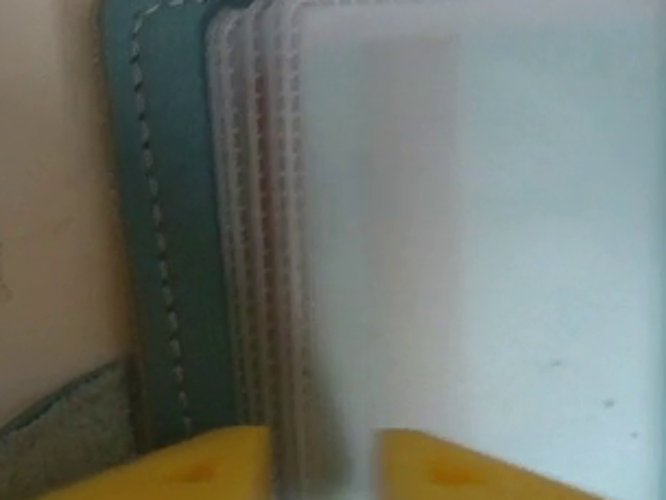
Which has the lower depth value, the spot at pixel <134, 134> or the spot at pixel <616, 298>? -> It's the spot at pixel <134, 134>.
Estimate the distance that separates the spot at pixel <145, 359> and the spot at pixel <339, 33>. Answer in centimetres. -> Just about 4 centimetres.
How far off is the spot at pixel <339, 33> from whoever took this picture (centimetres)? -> 9 centimetres.
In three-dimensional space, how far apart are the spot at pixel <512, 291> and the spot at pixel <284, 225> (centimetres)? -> About 3 centimetres, straight-line.
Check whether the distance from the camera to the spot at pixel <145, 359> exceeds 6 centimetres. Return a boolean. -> true
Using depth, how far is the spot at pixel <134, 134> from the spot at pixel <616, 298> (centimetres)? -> ~6 centimetres
